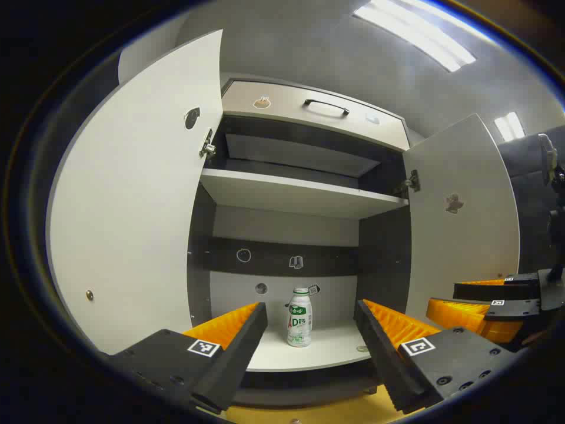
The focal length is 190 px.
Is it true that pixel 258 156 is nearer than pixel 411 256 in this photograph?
No

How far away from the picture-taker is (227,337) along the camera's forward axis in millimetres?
90

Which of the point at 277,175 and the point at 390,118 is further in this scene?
the point at 277,175

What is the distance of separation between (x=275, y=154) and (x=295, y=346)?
0.63 metres

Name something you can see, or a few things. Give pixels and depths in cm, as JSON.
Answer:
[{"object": "dark handle", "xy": [326, 106], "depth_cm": 40.6}, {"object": "small white bottle", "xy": [299, 318], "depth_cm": 37.5}]

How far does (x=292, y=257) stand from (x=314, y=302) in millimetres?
192

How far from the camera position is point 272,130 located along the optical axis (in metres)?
0.42

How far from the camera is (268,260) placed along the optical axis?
557mm

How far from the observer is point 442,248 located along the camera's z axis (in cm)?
26.3

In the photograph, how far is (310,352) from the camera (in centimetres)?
34.6

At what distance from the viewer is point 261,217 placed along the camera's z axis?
587mm

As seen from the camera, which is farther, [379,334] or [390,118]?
[390,118]

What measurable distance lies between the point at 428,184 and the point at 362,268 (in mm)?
378

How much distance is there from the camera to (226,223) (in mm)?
563

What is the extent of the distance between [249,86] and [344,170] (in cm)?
43.5

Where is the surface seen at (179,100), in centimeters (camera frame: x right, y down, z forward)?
(-12.6, -14.3, 15.6)

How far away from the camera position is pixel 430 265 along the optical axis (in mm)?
286

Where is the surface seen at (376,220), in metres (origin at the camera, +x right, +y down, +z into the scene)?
(0.289, 0.030, 0.526)
